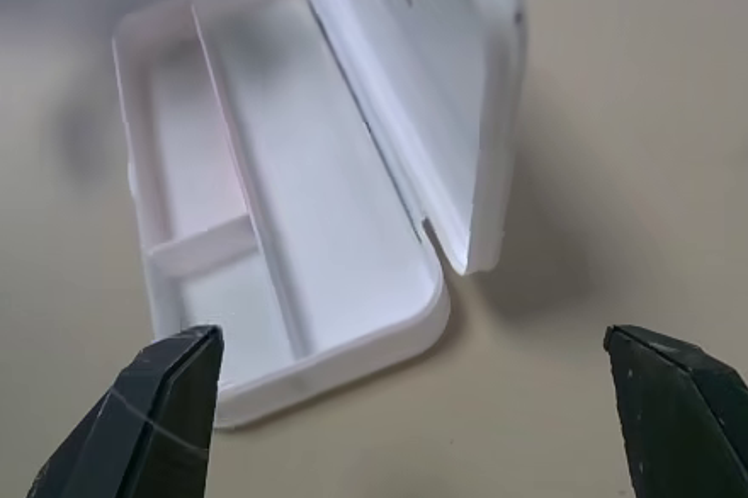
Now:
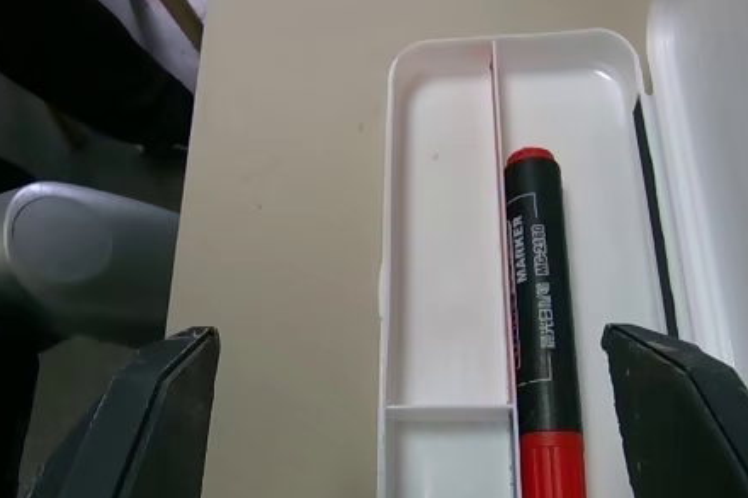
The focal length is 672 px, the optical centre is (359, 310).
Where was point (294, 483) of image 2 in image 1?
[98, 363]
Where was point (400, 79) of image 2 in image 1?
[131, 55]
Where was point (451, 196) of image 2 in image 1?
[188, 117]
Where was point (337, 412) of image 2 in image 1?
[125, 298]
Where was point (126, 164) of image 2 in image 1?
hidden
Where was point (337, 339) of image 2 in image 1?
[116, 248]
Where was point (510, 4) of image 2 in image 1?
out of view
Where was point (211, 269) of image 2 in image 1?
[3, 240]
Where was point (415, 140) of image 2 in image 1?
[153, 92]
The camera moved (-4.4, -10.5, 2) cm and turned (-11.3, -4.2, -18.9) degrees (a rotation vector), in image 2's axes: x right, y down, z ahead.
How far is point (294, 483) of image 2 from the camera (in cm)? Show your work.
Match in image 1: (98, 363)
Lens distortion: small
With the camera's turn undone = (98, 363) rotated by (11.3, 4.2, 18.9) degrees = (167, 154)
Shift in y = 154 - 483 = -329 px
Pixels from centre = 154 - 310 = -156 px
Depth = (focal length × move down - pixels from centre × move ahead) / shift = (672 × (-10.5) - (-156) × 2) / (-329) = (-7056 - (-312)) / (-329) = -6744 / (-329) = 20.5 cm
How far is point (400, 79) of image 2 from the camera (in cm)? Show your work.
Match in image 1: (131, 55)
Lens distortion: small
With the camera's turn undone = (131, 55) rotated by (11.3, 4.2, 18.9) degrees = (287, -163)
Shift in y = -163 - 79 = -242 px
Pixels from centre = -163 - 310 = -473 px
Depth = (focal length × move down - pixels from centre × move ahead) / shift = (672 × (-10.5) - (-473) × 2) / (-242) = (-7056 - (-946)) / (-242) = -6110 / (-242) = 25.2 cm
